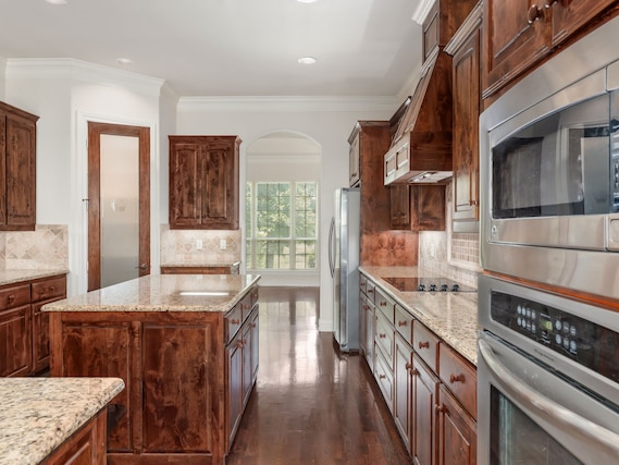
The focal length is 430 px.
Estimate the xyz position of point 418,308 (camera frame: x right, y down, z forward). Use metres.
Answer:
(0.56, 0.40, 2.22)

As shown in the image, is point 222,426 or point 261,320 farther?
point 261,320

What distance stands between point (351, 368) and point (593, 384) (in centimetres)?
360

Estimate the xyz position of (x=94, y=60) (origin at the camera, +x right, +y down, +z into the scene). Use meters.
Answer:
(-2.17, -1.74, 4.29)

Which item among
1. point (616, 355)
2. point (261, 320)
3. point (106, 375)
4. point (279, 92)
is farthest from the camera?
point (261, 320)

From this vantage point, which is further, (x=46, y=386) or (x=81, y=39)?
(x=81, y=39)

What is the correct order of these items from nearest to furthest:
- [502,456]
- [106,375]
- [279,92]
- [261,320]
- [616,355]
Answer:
[616,355], [502,456], [106,375], [279,92], [261,320]

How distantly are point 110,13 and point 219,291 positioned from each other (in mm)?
2395

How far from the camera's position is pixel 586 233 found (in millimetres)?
686

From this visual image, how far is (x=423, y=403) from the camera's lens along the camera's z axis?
81.7 inches

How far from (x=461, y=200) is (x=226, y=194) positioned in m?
3.56

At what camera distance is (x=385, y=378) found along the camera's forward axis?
3.09 meters

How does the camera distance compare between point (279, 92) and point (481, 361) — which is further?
point (279, 92)

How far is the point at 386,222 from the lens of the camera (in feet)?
15.0

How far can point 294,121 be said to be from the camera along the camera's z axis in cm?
555

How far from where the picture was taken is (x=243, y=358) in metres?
2.81

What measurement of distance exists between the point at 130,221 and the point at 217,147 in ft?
4.44

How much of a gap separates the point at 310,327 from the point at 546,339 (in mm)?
5069

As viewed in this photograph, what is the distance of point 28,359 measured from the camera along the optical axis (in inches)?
144

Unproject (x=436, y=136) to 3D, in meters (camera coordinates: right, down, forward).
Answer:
(0.75, -0.57, 2.53)

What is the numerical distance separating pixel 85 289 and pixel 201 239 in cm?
150

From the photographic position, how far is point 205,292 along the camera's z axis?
8.84 ft

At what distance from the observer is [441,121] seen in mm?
2527
